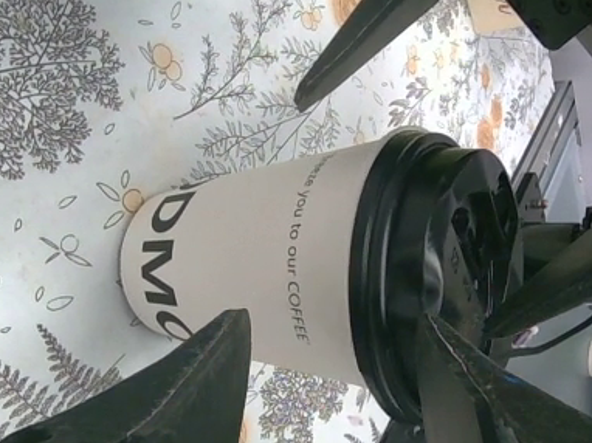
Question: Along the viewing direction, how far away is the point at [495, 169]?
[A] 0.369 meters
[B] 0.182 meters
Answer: [B] 0.182 meters

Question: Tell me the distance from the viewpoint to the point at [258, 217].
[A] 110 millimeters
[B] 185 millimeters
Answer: [B] 185 millimeters

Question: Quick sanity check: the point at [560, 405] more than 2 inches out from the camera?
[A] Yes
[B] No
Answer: [A] Yes

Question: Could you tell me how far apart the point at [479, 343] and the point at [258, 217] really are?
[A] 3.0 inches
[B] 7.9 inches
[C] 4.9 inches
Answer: [A] 3.0 inches

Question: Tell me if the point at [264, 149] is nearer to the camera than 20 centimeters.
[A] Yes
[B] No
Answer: [B] No

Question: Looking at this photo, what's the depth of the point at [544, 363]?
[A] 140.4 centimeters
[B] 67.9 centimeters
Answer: [B] 67.9 centimeters

